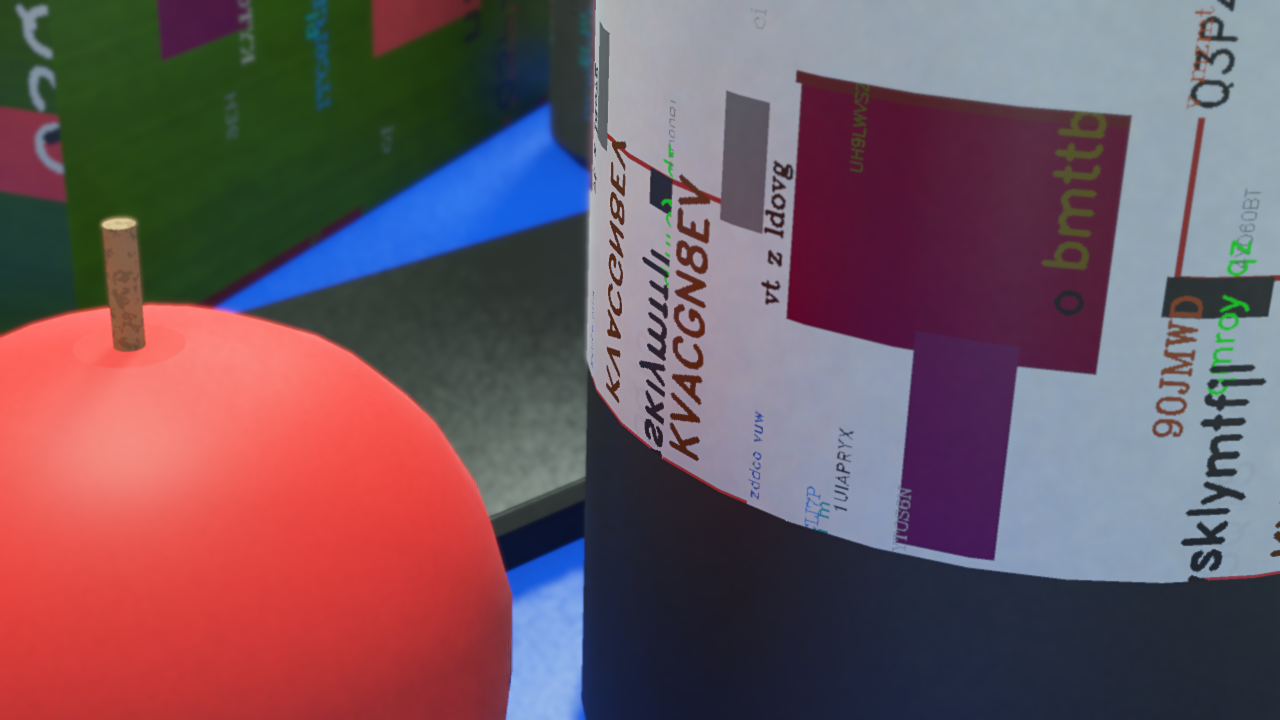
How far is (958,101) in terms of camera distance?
0.138 metres

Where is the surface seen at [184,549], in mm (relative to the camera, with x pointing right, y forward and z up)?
(-32, 134, -13)

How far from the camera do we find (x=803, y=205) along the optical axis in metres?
0.147

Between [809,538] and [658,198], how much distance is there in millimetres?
31

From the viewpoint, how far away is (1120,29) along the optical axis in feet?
0.436

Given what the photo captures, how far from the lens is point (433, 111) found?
1.178 feet

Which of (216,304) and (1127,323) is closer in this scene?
(1127,323)

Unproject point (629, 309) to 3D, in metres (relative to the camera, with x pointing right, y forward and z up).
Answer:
(-0.001, 0.168, 0.004)

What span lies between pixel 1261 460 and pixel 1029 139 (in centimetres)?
3.3

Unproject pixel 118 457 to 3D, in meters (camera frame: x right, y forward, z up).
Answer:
(-0.038, 0.137, -0.007)

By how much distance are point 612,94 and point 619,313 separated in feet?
0.065

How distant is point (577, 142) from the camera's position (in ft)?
1.191

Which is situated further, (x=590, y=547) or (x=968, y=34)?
(x=590, y=547)

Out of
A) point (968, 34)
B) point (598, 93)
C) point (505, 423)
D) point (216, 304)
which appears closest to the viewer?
point (968, 34)

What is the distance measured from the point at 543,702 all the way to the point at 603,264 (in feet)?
0.178

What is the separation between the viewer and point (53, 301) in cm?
26.7

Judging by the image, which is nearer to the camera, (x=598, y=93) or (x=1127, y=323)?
(x=1127, y=323)

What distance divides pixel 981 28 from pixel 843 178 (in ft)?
0.053

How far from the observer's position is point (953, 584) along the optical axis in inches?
6.02

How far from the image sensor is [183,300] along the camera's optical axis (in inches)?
11.44

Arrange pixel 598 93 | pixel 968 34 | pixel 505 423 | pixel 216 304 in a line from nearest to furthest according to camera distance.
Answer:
pixel 968 34, pixel 598 93, pixel 505 423, pixel 216 304

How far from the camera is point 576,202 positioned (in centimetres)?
35.3

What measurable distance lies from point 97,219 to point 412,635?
14.4 centimetres
